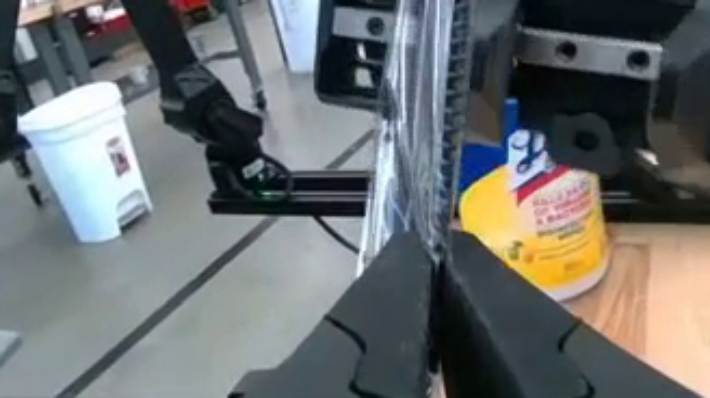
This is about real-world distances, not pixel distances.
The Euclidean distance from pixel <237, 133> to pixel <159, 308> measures 6ft.
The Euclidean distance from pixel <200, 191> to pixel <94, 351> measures 4ft.
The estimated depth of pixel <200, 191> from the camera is 11ft.
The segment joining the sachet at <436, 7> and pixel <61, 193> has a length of 10ft.
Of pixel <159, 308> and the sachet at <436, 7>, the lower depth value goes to the sachet at <436, 7>.
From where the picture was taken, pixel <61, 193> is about 10ft away.
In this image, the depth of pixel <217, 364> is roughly 7ft.
